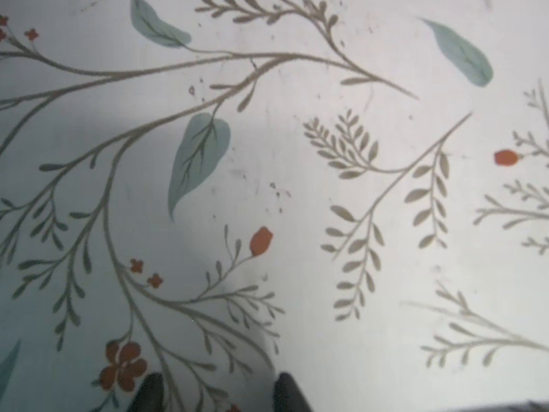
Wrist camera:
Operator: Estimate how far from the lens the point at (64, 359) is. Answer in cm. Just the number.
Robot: 9.1
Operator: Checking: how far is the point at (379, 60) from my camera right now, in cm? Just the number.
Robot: 12.8
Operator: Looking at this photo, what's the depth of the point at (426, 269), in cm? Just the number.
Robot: 11.9
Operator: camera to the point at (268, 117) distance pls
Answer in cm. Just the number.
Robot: 11.6
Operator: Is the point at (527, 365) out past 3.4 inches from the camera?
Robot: Yep
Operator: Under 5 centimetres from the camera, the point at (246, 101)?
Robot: Nope
